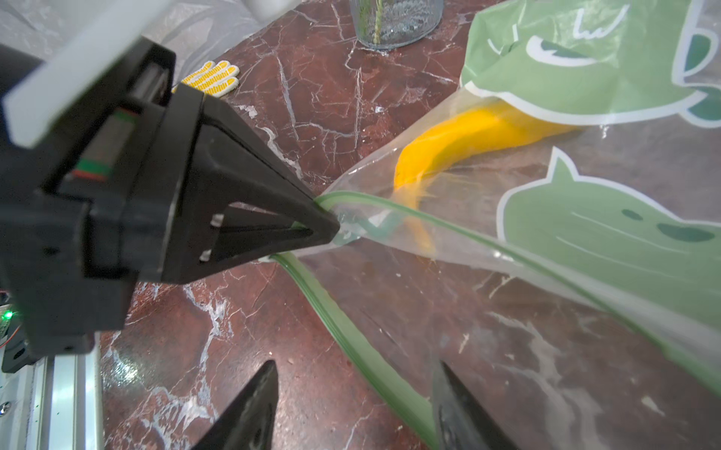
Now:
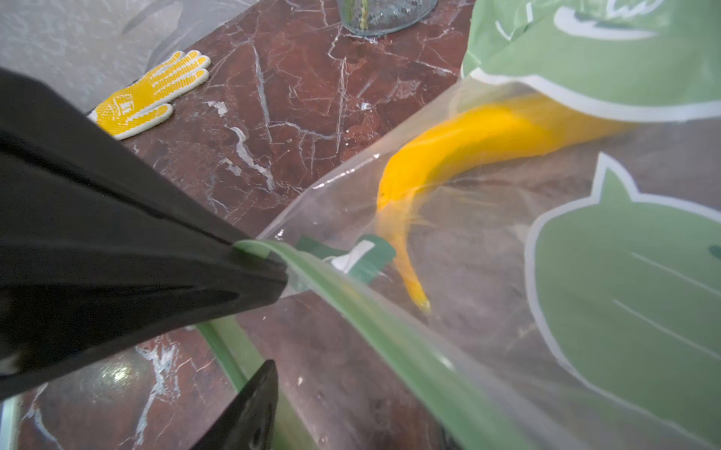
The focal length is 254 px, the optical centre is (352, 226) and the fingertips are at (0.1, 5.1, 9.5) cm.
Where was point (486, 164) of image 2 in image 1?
[475, 154]
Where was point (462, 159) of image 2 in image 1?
[458, 150]
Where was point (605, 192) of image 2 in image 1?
[555, 175]
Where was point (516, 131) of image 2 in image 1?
[497, 129]
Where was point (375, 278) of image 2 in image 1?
[395, 230]
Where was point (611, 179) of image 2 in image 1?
[560, 166]
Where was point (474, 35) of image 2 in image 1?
[470, 51]
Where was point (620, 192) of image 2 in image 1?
[566, 175]
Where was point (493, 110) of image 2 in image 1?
[483, 112]
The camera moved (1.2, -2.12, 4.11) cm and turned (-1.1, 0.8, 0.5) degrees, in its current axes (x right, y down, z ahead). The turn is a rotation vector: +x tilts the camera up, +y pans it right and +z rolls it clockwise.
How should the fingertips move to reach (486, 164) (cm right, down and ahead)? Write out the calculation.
Match in image 1: (475, 154)
Lens distortion: small, but non-square pixels can throw off triangulation
Depth ≈ 16.5 cm
Right of the camera ≈ 8.7 cm
Down from the camera ≈ -3.8 cm
From the fingertips = (right, down, depth) - fingertips = (8.7, -3.8, 16.5) - (0.1, 5.1, 9.5) = (8.6, -8.9, 7.0) cm
Is that point where the fingertips would close? no
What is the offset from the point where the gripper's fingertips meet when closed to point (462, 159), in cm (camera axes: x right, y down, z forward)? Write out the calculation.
Match in image 1: (458, 150)
Lens distortion: small, but non-square pixels can throw off triangulation
Depth ≈ 15.5 cm
Right of the camera ≈ 6.7 cm
Down from the camera ≈ -3.9 cm
From the fingertips = (right, down, depth) - fingertips = (6.7, -3.9, 15.5) - (0.1, 5.1, 9.5) = (6.6, -9.0, 6.0) cm
Is that point where the fingertips would close? no
